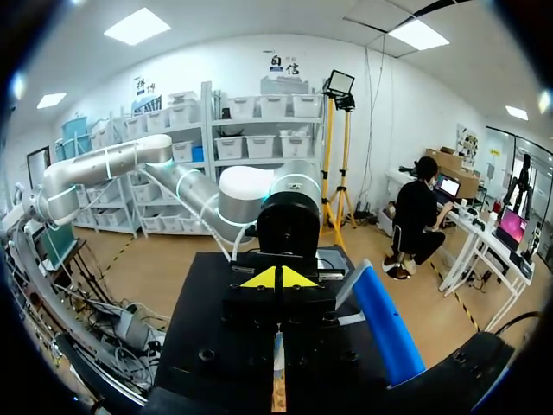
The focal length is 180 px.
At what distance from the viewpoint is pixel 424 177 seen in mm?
1159

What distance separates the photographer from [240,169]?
36.6 cm

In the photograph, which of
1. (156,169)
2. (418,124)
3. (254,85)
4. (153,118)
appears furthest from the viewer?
(418,124)

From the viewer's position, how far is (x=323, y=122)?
164.5 centimetres

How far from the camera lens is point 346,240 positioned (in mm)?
2126

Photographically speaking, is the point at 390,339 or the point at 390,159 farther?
the point at 390,159

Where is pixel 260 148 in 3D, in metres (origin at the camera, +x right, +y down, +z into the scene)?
(-0.193, -0.532, 1.735)

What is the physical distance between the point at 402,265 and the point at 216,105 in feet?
8.942

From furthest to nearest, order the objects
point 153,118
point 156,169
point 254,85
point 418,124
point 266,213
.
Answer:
point 418,124 > point 254,85 > point 153,118 > point 156,169 > point 266,213

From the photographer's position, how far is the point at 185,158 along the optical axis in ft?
5.808

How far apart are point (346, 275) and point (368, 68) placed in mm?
2657

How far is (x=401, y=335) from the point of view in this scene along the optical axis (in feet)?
0.593

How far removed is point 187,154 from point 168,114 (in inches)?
21.54

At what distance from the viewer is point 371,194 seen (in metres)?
2.592

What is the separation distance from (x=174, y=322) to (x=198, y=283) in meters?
0.200

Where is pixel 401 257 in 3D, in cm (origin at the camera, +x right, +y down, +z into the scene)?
(125.9, 57.0, 153.0)

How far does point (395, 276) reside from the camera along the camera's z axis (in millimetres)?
1457

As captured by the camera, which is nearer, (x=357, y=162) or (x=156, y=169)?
(x=156, y=169)

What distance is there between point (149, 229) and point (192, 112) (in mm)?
1603

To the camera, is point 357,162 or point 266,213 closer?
point 266,213

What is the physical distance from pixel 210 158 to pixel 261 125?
723 mm

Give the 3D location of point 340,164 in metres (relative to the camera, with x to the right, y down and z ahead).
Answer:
(0.815, -0.513, 2.359)

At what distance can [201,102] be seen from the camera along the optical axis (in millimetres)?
1489
